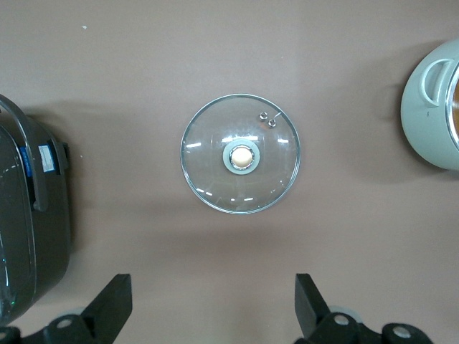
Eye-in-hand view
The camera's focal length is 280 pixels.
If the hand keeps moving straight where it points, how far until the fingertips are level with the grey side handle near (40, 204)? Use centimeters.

approximately 26.2 centimeters

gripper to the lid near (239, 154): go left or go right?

right

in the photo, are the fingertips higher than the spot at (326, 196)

no

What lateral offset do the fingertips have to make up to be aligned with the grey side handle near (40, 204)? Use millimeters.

left: 286 millimeters

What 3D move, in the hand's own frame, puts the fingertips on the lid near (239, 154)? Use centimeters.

right: 2.5 centimeters; up: 6.9 centimeters; forward: 36.3 centimeters

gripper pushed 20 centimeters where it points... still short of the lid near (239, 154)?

yes

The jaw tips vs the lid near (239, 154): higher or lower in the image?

lower

